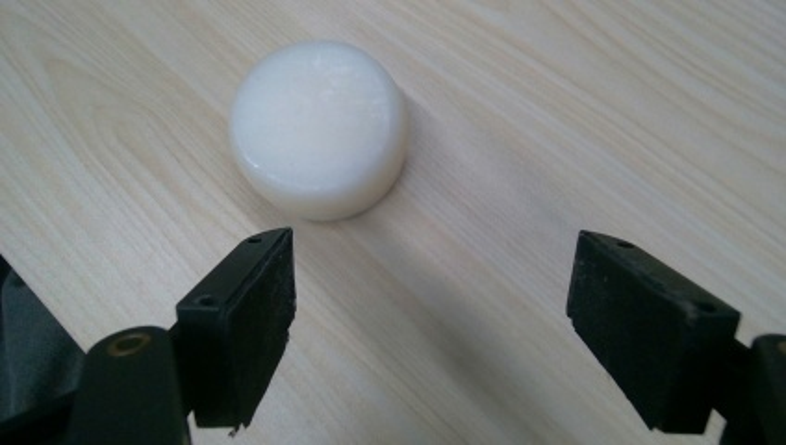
Q: I need the width of the round white soap bar. Round it. Answer in a sentence.
A: That'd be about 6 cm.
Q: How far does the round white soap bar lie from the point of view of this shot? Round it. Answer in a sentence.
A: It's about 14 cm away.
